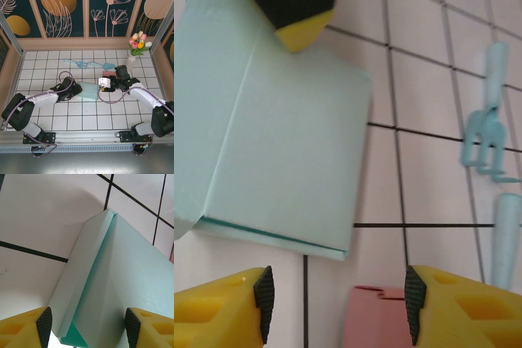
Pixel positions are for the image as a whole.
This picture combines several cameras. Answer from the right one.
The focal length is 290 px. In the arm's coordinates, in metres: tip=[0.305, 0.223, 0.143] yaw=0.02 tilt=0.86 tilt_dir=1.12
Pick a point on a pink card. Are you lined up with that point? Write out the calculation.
Pink card: at (381, 319)
Where the gripper would land if lowered straight down: (252, 271)
Offset right in the picture ≈ 0.079 m
Offset up in the picture ≈ -0.034 m
Picture right, in the arm's axes = (cos(yaw), sin(yaw)) = (cos(0.02), sin(0.02)) = (1.000, 0.020)
Picture up, in the arm's axes = (-sin(yaw), cos(yaw)) = (-0.020, 1.000)
Move = offset right * picture right + offset up * picture up = 0.079 * (1.000, 0.020) + (-0.034) * (-0.020, 1.000) = (0.080, -0.032) m
Target = tip + move = (0.305, 0.223) + (0.080, -0.032) = (0.385, 0.191) m
Distance to move = sqrt(0.080^2 + (-0.032)^2) = 0.086 m
Lined up (within 0.02 m)? 0.086 >= 0.02, so no
